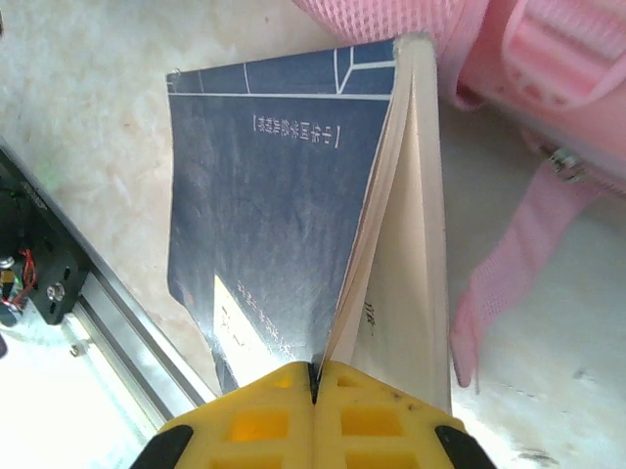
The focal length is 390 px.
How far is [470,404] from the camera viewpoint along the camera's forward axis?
16.5 centimetres

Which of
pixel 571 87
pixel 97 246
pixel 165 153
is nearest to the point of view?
pixel 571 87

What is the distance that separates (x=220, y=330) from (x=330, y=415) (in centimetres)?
11.6

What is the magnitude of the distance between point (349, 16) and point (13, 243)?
332mm

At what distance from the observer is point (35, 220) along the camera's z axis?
0.323m

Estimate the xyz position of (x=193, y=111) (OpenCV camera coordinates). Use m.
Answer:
(-0.054, -0.057, 0.173)

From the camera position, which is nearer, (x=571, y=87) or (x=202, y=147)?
(x=571, y=87)

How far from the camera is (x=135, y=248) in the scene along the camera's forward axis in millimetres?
273

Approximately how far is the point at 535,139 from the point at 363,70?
3.75 inches

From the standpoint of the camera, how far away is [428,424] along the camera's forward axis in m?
0.062

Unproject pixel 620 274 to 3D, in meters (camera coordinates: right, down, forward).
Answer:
(0.114, 0.013, 0.141)

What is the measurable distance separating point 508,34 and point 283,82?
0.064m

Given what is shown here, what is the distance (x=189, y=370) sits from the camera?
24.7 centimetres

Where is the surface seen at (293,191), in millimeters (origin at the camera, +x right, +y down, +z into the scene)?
(-5, -12, 100)

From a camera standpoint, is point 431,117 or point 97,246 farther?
point 97,246

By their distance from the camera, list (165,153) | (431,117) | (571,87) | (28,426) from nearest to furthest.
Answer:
(431,117) → (571,87) → (165,153) → (28,426)

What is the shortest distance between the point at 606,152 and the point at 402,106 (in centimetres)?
8.7

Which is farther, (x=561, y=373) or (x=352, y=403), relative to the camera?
(x=561, y=373)

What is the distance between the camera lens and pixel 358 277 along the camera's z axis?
0.083 meters

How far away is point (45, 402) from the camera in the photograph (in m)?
0.331

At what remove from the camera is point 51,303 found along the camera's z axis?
310mm

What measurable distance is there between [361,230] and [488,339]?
11.6 centimetres

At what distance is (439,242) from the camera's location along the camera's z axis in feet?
0.258
